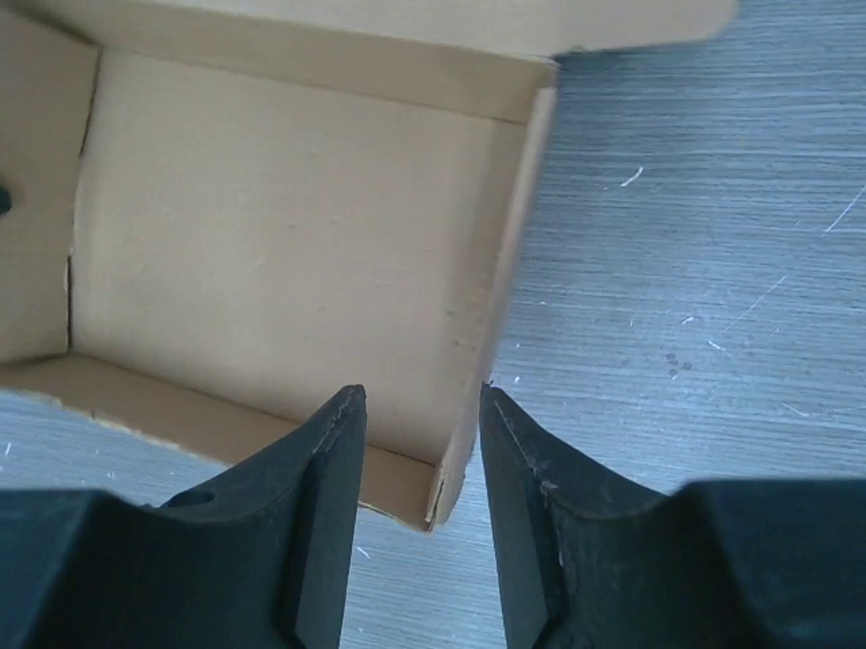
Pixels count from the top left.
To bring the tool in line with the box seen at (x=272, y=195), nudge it left.
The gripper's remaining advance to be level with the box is 0.155 m.
